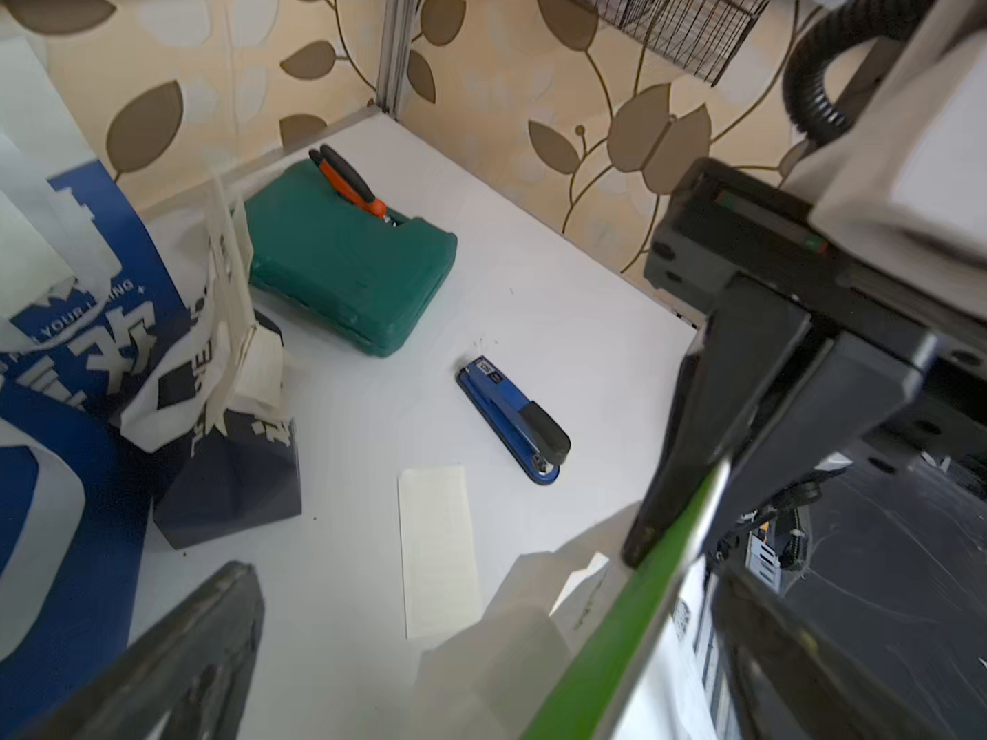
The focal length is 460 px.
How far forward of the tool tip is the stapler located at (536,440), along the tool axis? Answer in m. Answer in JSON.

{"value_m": 0.326}

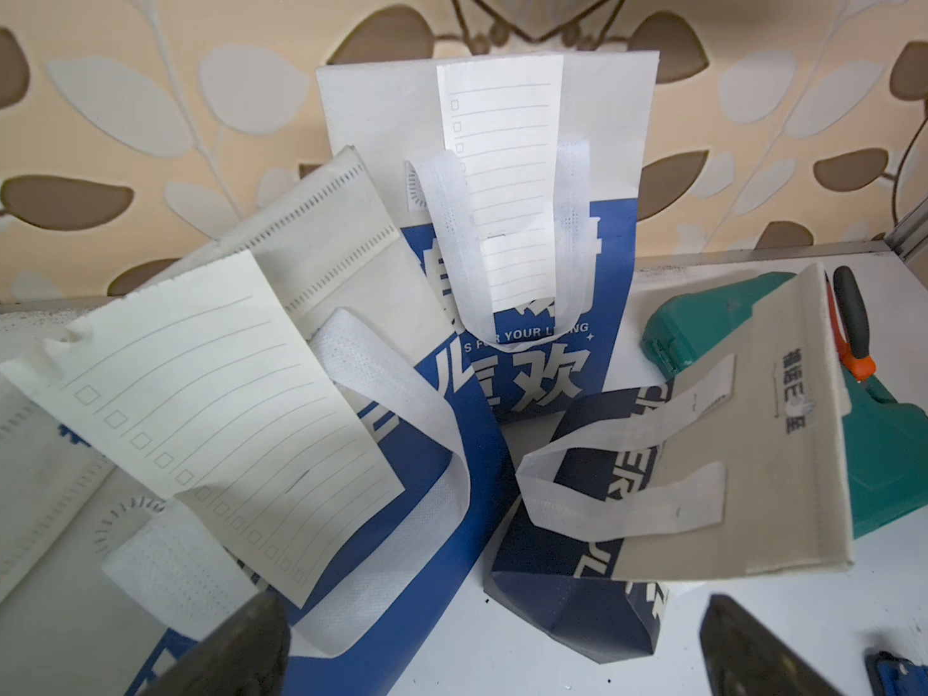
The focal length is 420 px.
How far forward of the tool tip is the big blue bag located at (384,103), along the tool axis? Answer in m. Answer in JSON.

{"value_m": 0.188}

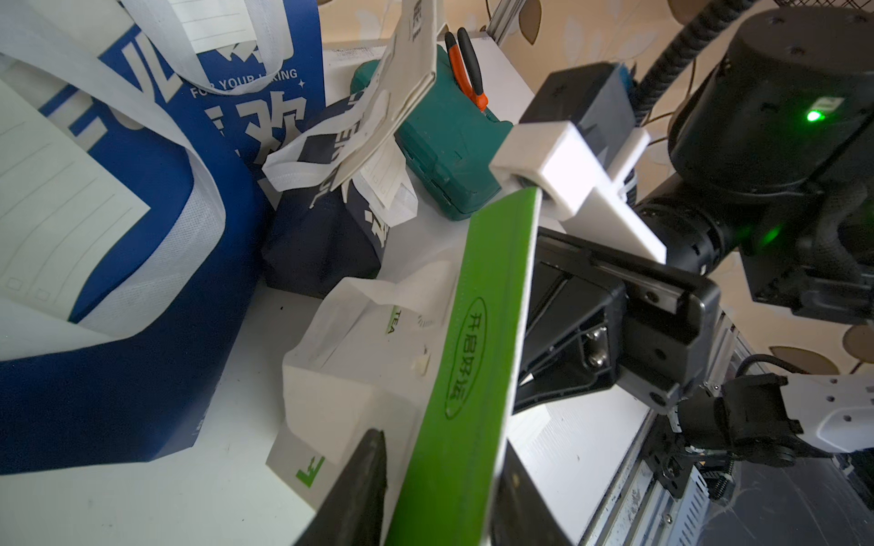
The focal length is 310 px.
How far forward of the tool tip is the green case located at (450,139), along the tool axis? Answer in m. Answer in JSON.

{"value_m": 0.392}

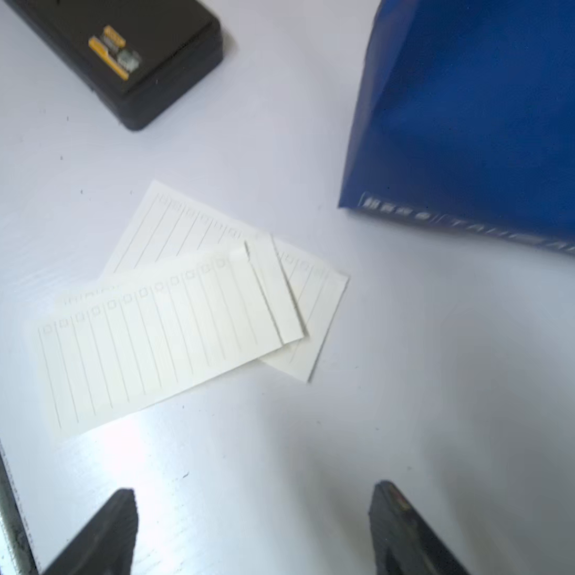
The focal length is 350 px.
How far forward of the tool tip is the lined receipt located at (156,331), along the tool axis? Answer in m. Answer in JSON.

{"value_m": 0.117}

